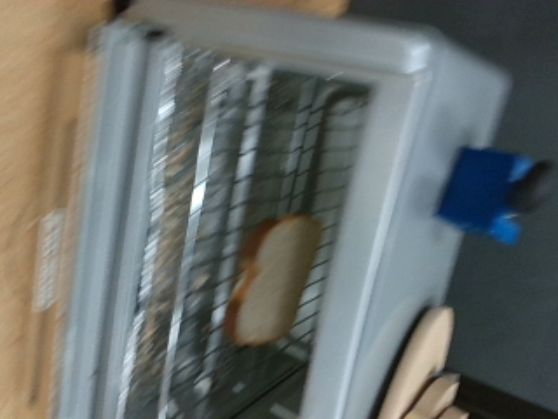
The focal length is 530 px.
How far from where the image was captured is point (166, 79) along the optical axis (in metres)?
0.335

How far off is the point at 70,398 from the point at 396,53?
12.29 inches

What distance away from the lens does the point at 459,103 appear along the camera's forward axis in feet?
1.084

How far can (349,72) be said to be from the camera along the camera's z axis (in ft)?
0.909

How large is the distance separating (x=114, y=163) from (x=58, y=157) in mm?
59

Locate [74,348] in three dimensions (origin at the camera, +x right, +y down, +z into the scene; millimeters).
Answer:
(-144, 95, 364)

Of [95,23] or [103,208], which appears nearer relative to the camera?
[103,208]

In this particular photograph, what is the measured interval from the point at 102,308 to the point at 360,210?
0.642 feet

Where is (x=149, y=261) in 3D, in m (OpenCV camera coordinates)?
(-0.095, 0.037, 0.366)

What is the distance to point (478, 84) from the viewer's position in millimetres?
355

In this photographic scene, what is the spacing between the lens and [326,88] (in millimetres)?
504

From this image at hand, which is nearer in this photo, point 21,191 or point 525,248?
point 21,191

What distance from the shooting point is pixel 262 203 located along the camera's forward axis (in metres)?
0.480

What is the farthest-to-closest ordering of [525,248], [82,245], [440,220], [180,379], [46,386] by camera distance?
[525,248]
[180,379]
[46,386]
[440,220]
[82,245]

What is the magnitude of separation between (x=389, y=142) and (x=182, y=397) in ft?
0.978

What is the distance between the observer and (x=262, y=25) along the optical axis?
29.3 cm

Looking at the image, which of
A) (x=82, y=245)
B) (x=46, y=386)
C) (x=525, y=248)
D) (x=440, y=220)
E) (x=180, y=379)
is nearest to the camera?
(x=82, y=245)

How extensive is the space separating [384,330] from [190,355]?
0.680 feet

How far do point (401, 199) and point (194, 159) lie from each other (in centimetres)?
17.7

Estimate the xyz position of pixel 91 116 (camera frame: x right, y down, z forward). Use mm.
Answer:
(-118, -55, 324)

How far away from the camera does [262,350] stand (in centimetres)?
51.4

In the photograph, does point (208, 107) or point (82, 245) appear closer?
point (82, 245)

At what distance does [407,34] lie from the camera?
265mm
